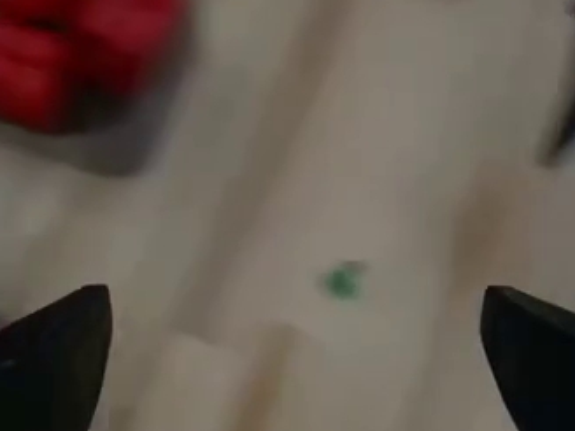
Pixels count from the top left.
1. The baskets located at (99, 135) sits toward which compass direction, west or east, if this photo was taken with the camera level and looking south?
East
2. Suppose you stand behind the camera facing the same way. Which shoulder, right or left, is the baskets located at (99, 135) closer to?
Left
